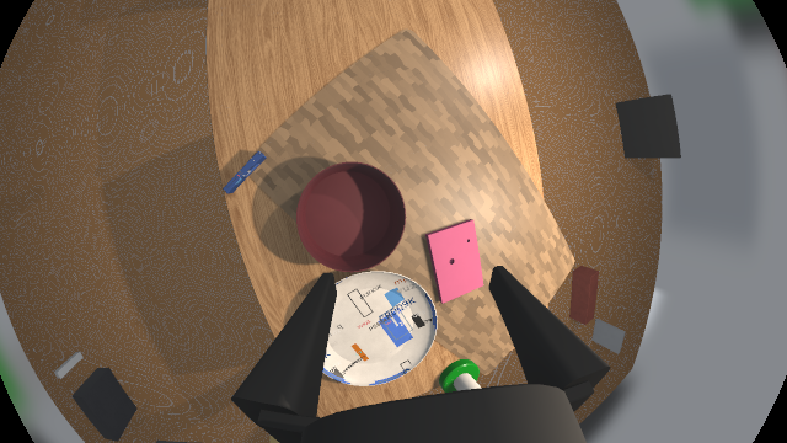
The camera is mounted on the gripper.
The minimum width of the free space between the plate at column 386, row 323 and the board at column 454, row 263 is 0.025 m.
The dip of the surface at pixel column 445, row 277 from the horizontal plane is 0 deg.
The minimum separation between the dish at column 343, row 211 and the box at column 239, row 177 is 0.078 m.
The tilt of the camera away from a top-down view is 18 deg.
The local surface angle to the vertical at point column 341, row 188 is 90 deg.
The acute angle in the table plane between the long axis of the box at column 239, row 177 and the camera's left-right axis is 42 deg.
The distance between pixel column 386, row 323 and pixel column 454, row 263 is 0.153 m.
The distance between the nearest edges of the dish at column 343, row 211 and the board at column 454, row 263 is 0.061 m.
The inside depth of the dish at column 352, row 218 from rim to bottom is 0.049 m.
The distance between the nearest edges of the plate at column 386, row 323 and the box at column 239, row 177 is 0.197 m.
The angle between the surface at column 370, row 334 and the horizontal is 0 deg.
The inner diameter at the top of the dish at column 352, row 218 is 0.142 m.
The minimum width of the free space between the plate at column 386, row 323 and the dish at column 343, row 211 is 0.014 m.
